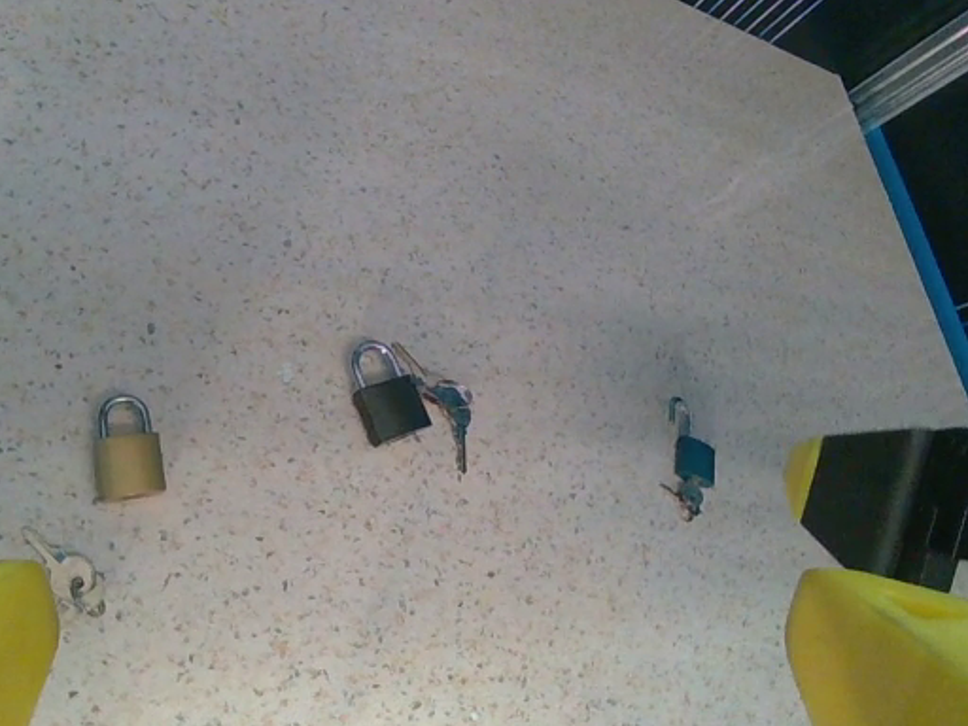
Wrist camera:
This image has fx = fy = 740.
Along the tool axis, the brass padlock at <129, 467> sits beyond the tool tip by 6.4 in.
The sideways correction needed to align the end effector with the brass padlock at <129, 467> is 4.5 in to the left.
Ignoring sideways offset, the dark padlock at <390, 403> is ahead of the fingertips along the tool axis by 9.1 in.
Relative to my fingers, the key at <74, 577> is on my left.
